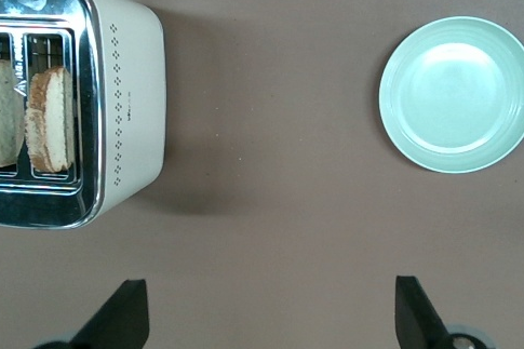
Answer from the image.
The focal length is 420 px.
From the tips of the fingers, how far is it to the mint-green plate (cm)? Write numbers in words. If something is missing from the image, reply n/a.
forty-five centimetres
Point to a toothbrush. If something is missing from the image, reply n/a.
n/a
